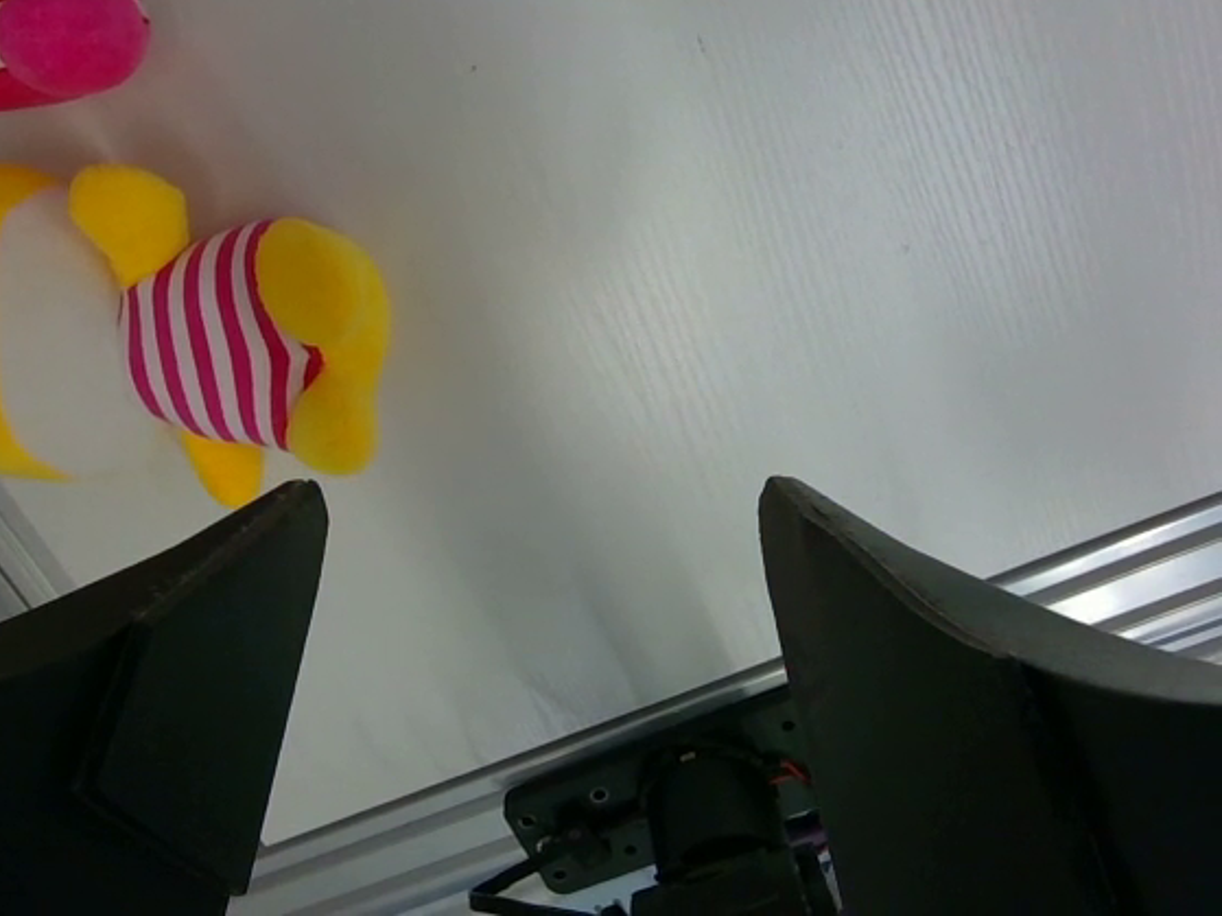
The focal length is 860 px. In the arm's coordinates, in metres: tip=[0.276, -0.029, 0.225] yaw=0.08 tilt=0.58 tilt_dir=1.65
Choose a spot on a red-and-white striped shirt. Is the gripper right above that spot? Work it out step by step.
Red-and-white striped shirt: at (213, 368)
Where the gripper would land: (544, 293)
Offset right in the picture ≈ -0.113 m
Offset up in the picture ≈ -0.014 m
Picture right, in the arm's axes = (cos(yaw), sin(yaw)) = (cos(0.08), sin(0.08)) = (0.997, 0.080)
Picture up, in the arm's axes = (-sin(yaw), cos(yaw)) = (-0.080, 0.997)
Move = offset right * picture right + offset up * picture up = -0.113 * (0.997, 0.080) + (-0.014) * (-0.080, 0.997) = (-0.112, -0.023) m
New position = tip + move = (0.276, -0.029) + (-0.112, -0.023) = (0.164, -0.052) m
Length of the move = sqrt((-0.112)^2 + (-0.023)^2) = 0.114 m
Lined up (within 0.02 m)? 0.114 >= 0.02, so no
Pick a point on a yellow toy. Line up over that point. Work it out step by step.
Yellow toy: at (53, 315)
Where the gripper would land: (544, 293)
Offset right in the picture ≈ -0.161 m
Offset up in the picture ≈ 0.006 m (measured in the arm's xy plane; from this camera angle, the point appears below the landing spot)
Picture right, in the arm's axes = (cos(yaw), sin(yaw)) = (cos(0.08), sin(0.08)) = (0.997, 0.080)
Picture up, in the arm's axes = (-sin(yaw), cos(yaw)) = (-0.080, 0.997)
Move = offset right * picture right + offset up * picture up = -0.161 * (0.997, 0.080) + 0.006 * (-0.080, 0.997) = (-0.161, -0.007) m
New position = tip + move = (0.276, -0.029) + (-0.161, -0.007) = (0.115, -0.036) m
Length of the move = sqrt((-0.161)^2 + (-0.007)^2) = 0.161 m
Lined up before moving (within 0.02 m)? 0.161 >= 0.02, so no
